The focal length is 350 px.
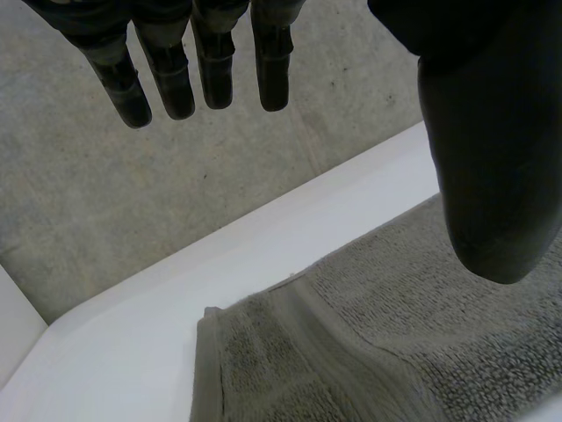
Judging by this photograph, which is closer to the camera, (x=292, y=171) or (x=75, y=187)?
(x=75, y=187)

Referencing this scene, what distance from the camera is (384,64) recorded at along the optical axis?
714 millimetres

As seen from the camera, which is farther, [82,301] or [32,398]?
[82,301]

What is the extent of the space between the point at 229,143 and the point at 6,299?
434 mm

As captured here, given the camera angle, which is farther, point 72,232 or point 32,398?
point 72,232

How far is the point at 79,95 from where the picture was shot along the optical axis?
0.558 meters

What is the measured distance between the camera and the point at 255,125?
0.653 m

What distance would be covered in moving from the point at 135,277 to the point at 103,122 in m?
0.270

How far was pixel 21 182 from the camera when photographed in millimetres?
555

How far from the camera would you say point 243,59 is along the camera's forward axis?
0.627 metres

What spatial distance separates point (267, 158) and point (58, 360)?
1.489 feet

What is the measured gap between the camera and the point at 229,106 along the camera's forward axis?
2.077 feet

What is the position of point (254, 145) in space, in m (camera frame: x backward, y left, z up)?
(-0.658, 0.053, 0.130)

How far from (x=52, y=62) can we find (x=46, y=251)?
30.9 centimetres

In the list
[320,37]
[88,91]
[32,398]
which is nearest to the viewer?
[32,398]

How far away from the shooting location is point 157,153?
0.609 meters

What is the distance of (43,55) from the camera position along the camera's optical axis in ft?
1.752

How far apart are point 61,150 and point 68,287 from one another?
0.238 meters

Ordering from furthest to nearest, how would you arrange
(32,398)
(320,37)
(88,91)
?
(320,37)
(88,91)
(32,398)

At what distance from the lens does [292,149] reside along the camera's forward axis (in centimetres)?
68.3

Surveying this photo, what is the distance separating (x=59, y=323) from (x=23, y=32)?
0.460 metres

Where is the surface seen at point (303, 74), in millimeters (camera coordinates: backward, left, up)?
(-665, -42, 270)

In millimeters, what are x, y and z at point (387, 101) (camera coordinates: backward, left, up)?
(-729, -225, 238)
